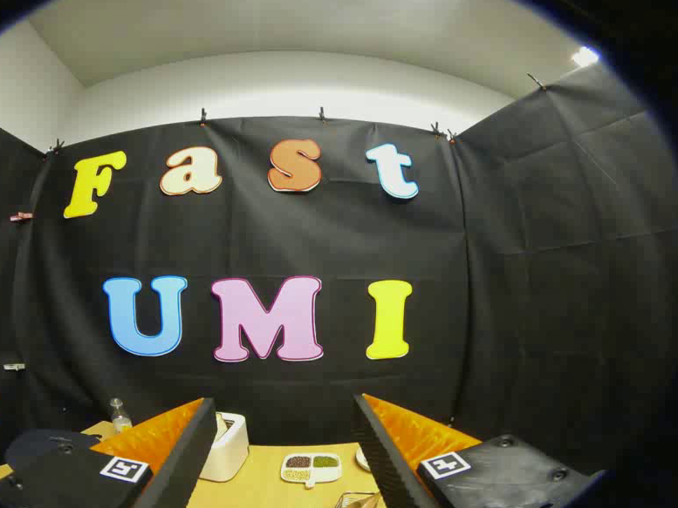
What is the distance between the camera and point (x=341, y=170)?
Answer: 109 cm
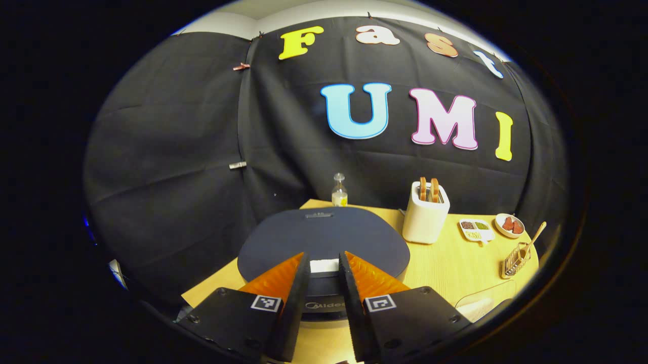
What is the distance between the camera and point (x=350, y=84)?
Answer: 62 cm
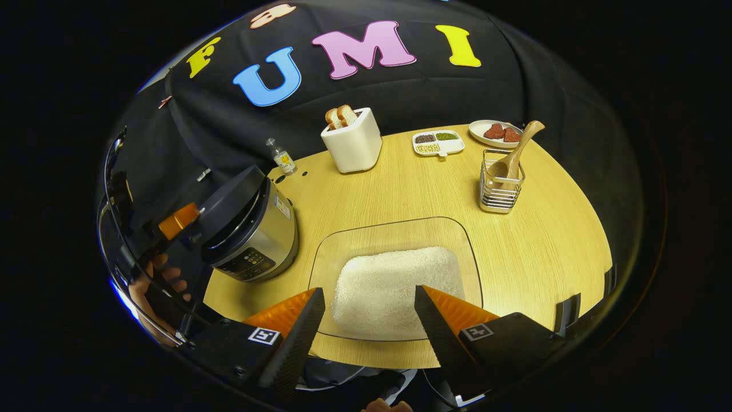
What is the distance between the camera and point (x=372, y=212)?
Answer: 42 cm
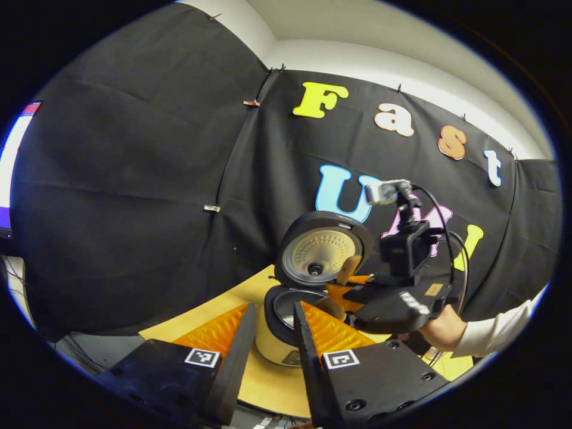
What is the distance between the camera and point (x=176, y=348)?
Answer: 6 cm
